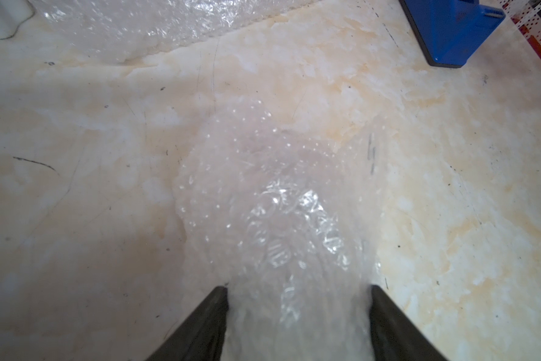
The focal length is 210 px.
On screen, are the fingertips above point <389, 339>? yes
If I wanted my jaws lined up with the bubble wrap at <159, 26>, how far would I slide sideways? 4.2 inches left
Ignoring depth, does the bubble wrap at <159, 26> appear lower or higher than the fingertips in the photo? higher
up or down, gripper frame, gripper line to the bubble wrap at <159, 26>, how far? 4.6 inches up
